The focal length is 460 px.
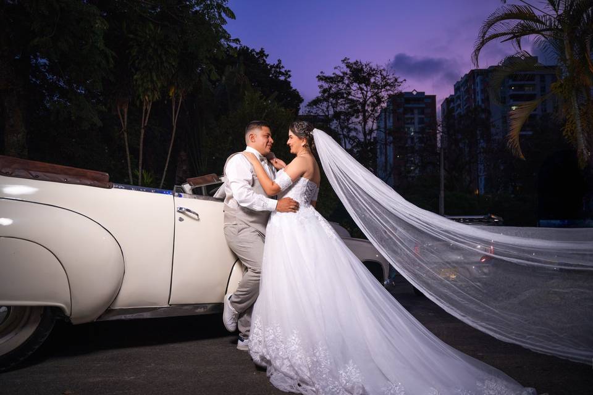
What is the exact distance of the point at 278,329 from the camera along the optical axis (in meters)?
3.43

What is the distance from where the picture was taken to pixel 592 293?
317 cm

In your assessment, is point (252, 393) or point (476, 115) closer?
point (252, 393)

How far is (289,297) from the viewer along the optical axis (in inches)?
138

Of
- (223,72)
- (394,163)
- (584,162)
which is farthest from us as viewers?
(394,163)

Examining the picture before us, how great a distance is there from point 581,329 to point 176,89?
31.2 ft

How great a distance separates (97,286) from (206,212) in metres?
1.08

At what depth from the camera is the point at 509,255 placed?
3367mm

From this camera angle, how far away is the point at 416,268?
3.54m

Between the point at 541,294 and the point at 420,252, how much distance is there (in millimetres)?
886

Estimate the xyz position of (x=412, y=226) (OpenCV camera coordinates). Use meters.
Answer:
(0.91, 0.23, 3.61)

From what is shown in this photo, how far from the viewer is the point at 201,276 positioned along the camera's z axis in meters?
4.00

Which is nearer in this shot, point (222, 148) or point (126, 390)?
point (126, 390)

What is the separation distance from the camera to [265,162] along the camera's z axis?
4.34 metres

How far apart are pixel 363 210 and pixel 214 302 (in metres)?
1.56

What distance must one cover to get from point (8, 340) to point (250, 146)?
94.6 inches

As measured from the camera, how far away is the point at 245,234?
157 inches

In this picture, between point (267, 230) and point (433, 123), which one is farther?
point (433, 123)

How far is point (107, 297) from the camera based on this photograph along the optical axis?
3.52m

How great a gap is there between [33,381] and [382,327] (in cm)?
245

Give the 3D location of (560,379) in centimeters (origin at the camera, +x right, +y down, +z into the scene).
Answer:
(191, 132, 334)

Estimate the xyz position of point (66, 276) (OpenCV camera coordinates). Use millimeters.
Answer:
(-1672, 577, 3354)

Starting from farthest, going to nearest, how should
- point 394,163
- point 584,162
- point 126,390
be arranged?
point 394,163
point 584,162
point 126,390
